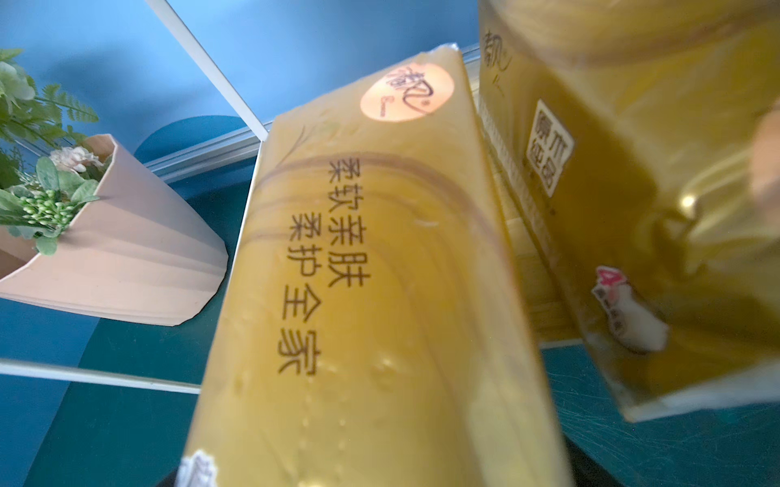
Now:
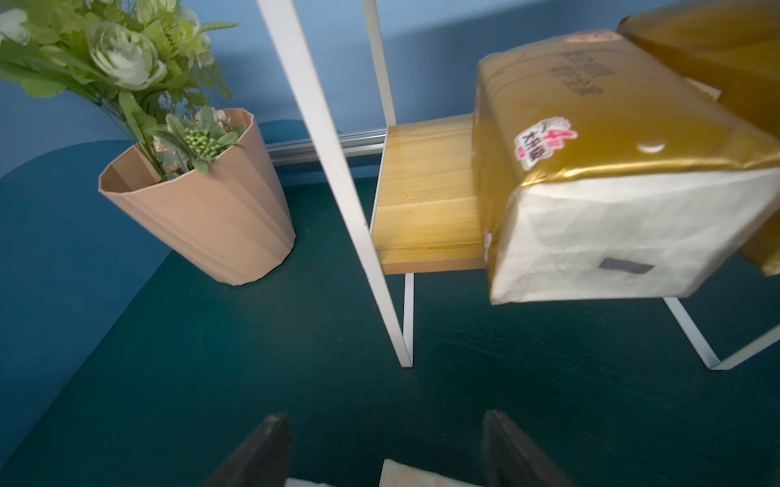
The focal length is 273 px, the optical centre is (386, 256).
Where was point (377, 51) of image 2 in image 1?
[198, 57]
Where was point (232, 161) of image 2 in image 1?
[95, 219]
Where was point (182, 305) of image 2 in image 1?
[127, 354]
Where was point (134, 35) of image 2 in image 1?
out of view
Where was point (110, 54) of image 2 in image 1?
out of view
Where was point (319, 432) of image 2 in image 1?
out of view
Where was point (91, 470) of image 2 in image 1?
out of view
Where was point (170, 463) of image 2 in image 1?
out of view
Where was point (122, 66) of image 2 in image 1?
out of view
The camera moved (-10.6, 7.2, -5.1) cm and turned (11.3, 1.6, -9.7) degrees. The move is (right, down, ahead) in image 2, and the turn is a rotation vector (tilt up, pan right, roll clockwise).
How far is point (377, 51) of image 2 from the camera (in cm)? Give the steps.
Same point in image 1: (198, 57)
Lens distortion: small, but non-square pixels can throw off triangulation
Depth by eye ~ 25.9 cm
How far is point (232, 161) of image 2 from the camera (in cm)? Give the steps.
Same point in image 1: (95, 219)
Lens distortion: small
Without the rotation = (95, 219) rotated by (-11.3, -1.6, 9.7) degrees = (92, 223)
Disparity in x = 92 - 232 = -140 px
Pixels from centre = 92 - 386 = -294 px
Depth = (focal length * move right - pixels from centre * move ahead) / disparity = (273 * (-10.6) - (-294) * (-5.1)) / (-140) = (-2893.8 - 1499.4) / (-140) = -4393.2 / (-140) = 31.4 cm
